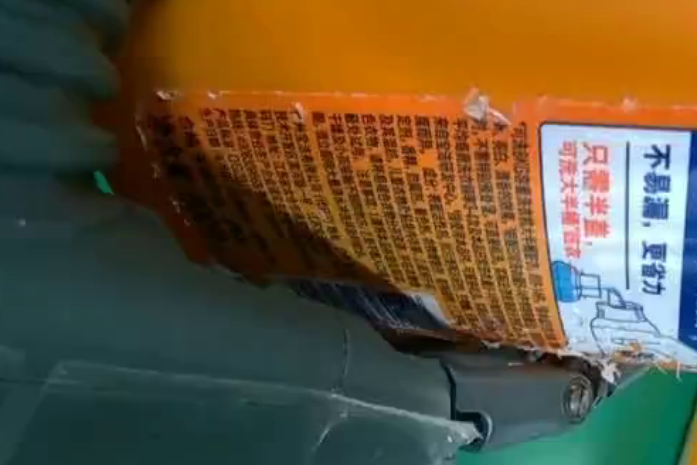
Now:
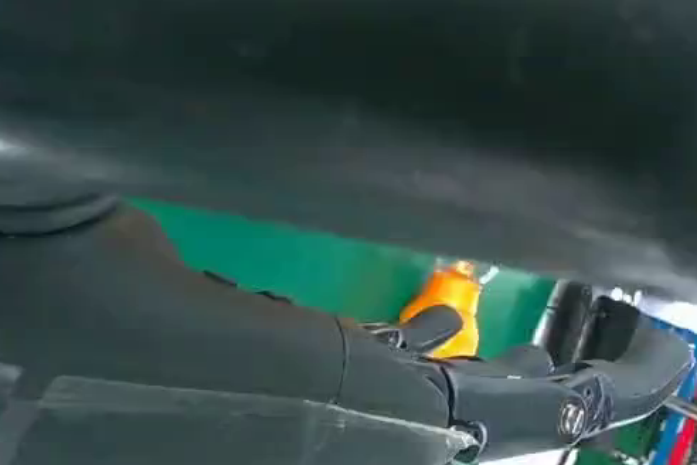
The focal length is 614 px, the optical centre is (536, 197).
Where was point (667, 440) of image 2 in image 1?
out of view
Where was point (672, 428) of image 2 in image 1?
out of view
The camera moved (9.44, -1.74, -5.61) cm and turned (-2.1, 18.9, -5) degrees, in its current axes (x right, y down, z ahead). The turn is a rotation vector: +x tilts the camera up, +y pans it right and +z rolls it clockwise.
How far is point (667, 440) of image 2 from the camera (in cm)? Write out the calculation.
Same point in image 1: out of view, so can't triangulate
Depth ≈ 233.3 cm
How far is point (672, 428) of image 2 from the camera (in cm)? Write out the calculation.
Same point in image 1: out of view, so can't triangulate
Depth ≈ 233.5 cm
